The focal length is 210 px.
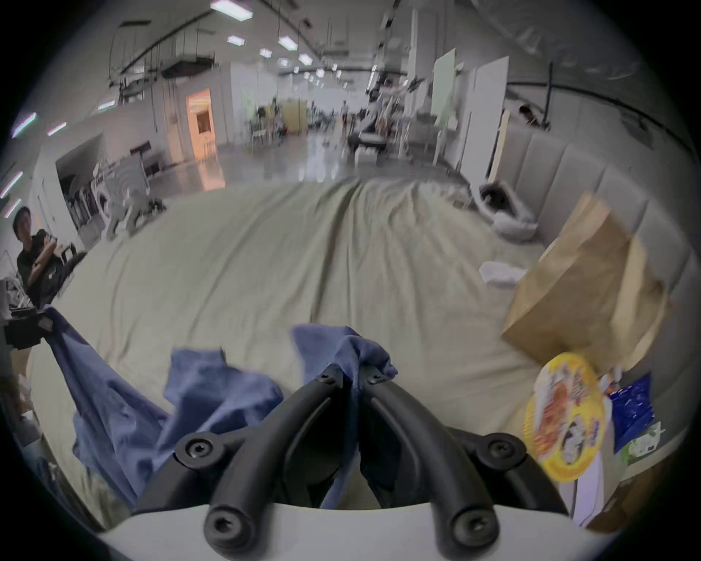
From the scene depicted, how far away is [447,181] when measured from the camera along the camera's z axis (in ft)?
8.125

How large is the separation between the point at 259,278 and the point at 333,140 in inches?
199.83

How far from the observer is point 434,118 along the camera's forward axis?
2.470 m

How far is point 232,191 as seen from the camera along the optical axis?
68.6cm

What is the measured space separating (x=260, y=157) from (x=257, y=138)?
4.456 feet

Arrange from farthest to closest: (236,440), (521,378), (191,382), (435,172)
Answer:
(435,172) > (521,378) > (191,382) > (236,440)

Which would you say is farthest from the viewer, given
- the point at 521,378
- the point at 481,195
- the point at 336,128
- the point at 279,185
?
the point at 336,128

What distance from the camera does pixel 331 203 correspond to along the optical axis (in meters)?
0.567

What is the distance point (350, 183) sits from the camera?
685 millimetres

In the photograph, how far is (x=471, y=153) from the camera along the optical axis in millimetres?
2174

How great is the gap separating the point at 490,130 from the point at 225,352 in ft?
9.299

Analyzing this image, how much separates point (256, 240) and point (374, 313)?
12.45 inches

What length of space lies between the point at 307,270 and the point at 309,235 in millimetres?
117

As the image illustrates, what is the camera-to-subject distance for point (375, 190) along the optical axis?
647mm

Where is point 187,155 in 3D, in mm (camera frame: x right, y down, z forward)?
(-5230, -4041, 4493)

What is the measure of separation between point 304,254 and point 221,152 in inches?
270.56

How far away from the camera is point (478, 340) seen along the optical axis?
269 mm

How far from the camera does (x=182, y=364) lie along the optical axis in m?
0.215

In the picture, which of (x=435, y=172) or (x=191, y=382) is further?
(x=435, y=172)

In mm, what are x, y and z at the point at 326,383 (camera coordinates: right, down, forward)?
(-10, 45, 85)

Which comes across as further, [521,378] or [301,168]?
[301,168]

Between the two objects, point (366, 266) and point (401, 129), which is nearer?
point (366, 266)

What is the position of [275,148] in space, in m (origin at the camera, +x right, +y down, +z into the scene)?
(-1.807, -3.187, 4.117)
